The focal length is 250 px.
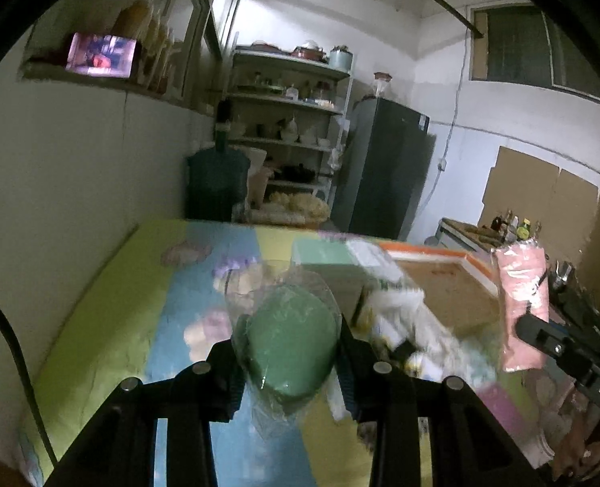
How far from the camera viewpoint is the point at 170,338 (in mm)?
207

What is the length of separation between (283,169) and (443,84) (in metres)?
1.84

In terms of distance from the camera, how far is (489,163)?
141.7cm

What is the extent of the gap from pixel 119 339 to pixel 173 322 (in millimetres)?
64

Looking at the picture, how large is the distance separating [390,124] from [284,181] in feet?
3.39

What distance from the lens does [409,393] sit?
6.1 cm

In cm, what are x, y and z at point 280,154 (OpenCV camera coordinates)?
(-17.4, -81.1, 214.8)

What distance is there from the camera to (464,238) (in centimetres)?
113.1

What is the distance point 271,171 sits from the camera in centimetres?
149.8

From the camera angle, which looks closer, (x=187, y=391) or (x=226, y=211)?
(x=187, y=391)

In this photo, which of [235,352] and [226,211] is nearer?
[235,352]

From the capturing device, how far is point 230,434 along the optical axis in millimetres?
138

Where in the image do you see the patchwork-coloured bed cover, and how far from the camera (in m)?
(106,318), 0.202 m

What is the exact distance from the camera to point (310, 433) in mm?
151

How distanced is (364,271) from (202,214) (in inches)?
34.63

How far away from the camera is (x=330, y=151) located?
1.99 m

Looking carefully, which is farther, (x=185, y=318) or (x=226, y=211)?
(x=226, y=211)

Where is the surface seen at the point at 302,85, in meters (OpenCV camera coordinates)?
(0.030, -1.485, 1.967)
